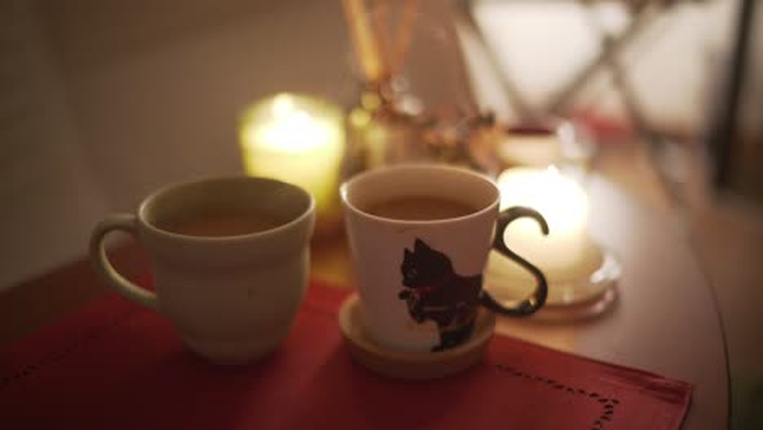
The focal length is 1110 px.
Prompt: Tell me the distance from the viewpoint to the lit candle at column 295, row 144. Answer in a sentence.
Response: As far as I can tell, the lit candle at column 295, row 144 is 0.763 meters from the camera.

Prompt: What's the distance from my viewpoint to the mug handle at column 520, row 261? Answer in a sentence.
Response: Seen from the camera, the mug handle at column 520, row 261 lies at a depth of 0.625 meters.

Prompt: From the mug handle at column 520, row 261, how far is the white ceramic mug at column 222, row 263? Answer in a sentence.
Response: The distance of the mug handle at column 520, row 261 from the white ceramic mug at column 222, row 263 is about 0.169 meters.

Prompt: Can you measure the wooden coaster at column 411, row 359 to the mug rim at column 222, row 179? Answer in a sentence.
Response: The distance separating the wooden coaster at column 411, row 359 and the mug rim at column 222, row 179 is roughly 0.153 meters.

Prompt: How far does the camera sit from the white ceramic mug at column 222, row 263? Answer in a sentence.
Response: The range from the camera to the white ceramic mug at column 222, row 263 is 0.574 meters.

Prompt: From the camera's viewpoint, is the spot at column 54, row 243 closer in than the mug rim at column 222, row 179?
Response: No.

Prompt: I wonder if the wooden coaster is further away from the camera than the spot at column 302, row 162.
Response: No.

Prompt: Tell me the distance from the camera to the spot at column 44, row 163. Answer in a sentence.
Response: The spot at column 44, row 163 appears at a camera distance of 0.806 meters.

